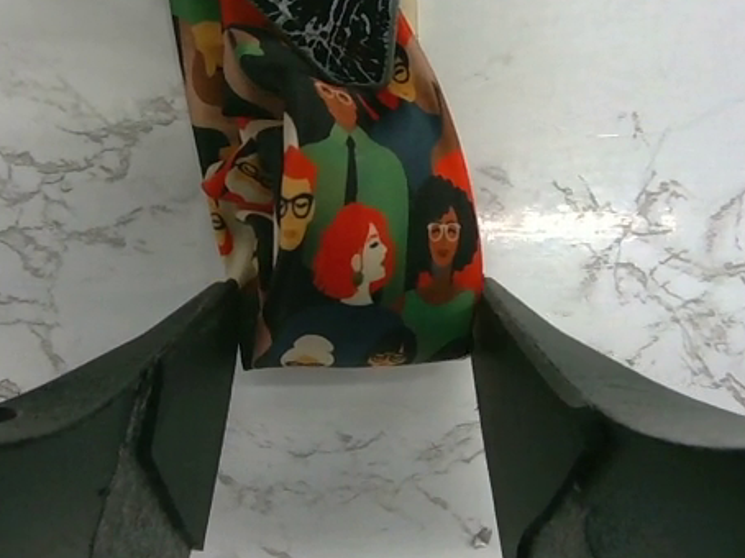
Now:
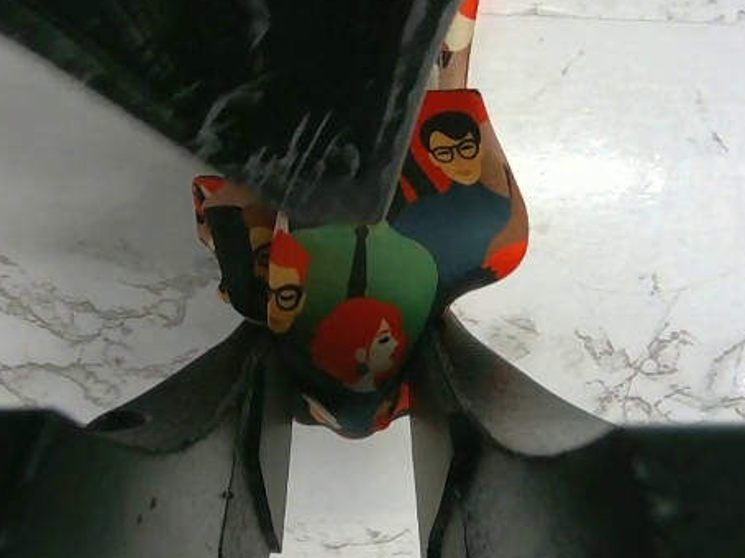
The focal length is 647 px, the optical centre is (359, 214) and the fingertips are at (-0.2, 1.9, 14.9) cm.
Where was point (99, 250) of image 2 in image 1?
[37, 92]
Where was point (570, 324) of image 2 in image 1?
[546, 173]
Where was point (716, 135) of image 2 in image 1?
out of view
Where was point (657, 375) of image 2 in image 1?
[649, 235]
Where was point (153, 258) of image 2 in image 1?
[94, 100]
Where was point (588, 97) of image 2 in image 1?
out of view
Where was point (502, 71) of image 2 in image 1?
out of view
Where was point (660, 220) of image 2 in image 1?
[634, 48]
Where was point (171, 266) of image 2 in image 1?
[113, 109]
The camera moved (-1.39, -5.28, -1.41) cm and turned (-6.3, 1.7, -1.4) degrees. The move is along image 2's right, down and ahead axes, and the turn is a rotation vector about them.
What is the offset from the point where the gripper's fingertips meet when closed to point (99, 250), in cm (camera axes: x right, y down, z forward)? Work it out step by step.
Same point in image 1: (37, 92)
Lens distortion: small
Without the rotation = (37, 92) rotated by (6.3, -1.7, 1.4) degrees = (7, 5)
Parallax in y = 5 - 250 = -245 px
Pixels from centre = 5 - 214 = -209 px
Depth = (focal length * move down - pixels from centre * move ahead) / parallax = (647 * (-5.28) - (-209) * (-1.41)) / (-245) = (-3416.16 - 294.69) / (-245) = -3710.85 / (-245) = 15.1 cm
Right of the camera = (x - centre x) * depth / focal length = (99 - 359) * 15.1 / 647 = -6.1 cm
Down from the camera = (y - centre y) * depth / focal length = (250 - 214) * 15.1 / 647 = 0.8 cm
Offset = (right, down, depth) - fingertips = (-6.1, 0.8, 15.1) - (-0.2, 1.9, 14.9) = (-5.9, -1.1, 0.2) cm
Is that point where the fingertips would close? no
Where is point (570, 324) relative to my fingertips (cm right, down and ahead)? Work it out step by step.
Same point in image 1: (546, 173)
Lens distortion: small
Without the rotation = (546, 173) rotated by (6.3, -1.7, 1.4) degrees = (529, 106)
Parallax in y = 106 - 324 = -218 px
Pixels from centre = 106 - 214 = -108 px
Depth = (focal length * move down - pixels from centre * move ahead) / parallax = (647 * (-5.28) - (-108) * (-1.41)) / (-218) = (-3416.16 - 152.28) / (-218) = -3568.44 / (-218) = 16.4 cm
Right of the camera = (x - centre x) * depth / focal length = (570 - 359) * 16.4 / 647 = 5.3 cm
Down from the camera = (y - centre y) * depth / focal length = (324 - 214) * 16.4 / 647 = 2.8 cm
Offset = (right, down, depth) - fingertips = (5.3, 2.8, 16.4) - (-0.2, 1.9, 14.9) = (5.5, 0.9, 1.5) cm
Is that point where the fingertips would close? no
